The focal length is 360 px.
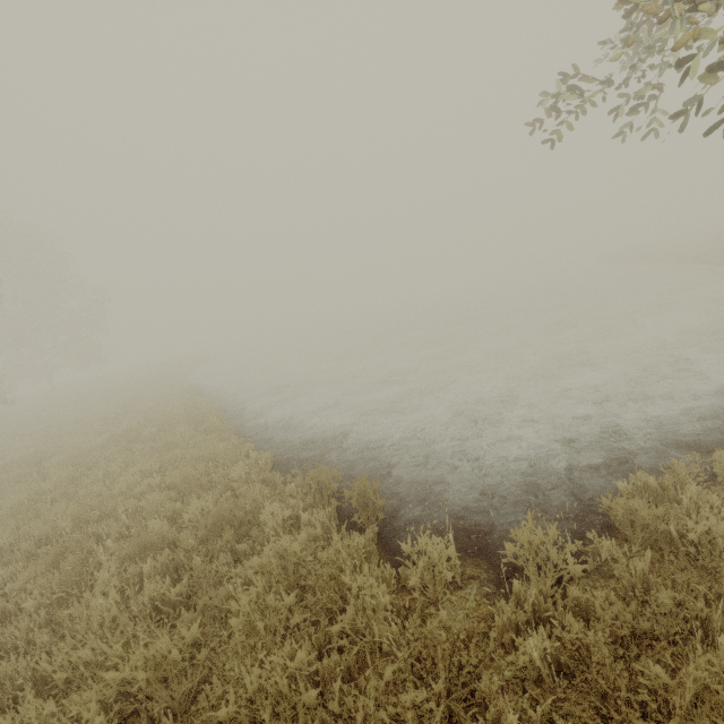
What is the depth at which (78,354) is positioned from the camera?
32125mm

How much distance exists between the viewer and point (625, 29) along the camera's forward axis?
5121 mm

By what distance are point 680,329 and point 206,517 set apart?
13435 millimetres

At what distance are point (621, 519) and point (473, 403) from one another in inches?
201

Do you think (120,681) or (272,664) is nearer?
(272,664)

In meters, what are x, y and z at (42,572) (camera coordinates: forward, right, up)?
(4.82, -4.26, -2.81)

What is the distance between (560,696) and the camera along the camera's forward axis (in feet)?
8.09

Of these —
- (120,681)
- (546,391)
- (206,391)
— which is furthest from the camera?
(206,391)

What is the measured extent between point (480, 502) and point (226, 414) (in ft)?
31.9

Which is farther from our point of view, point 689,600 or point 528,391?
point 528,391

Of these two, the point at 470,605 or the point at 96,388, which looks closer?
the point at 470,605

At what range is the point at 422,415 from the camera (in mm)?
8422

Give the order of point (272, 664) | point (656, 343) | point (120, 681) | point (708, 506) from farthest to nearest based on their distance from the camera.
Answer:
1. point (656, 343)
2. point (708, 506)
3. point (120, 681)
4. point (272, 664)

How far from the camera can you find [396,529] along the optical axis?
4.55 m

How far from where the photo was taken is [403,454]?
663 cm

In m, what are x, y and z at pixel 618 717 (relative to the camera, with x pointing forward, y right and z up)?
(1.90, 1.34, -1.87)

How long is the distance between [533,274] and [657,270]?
27.8 meters

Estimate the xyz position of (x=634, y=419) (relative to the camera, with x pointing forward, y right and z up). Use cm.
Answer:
(603, 453, -95)

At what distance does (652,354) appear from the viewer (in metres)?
9.20

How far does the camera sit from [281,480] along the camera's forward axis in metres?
6.59

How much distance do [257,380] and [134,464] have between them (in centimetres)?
1001
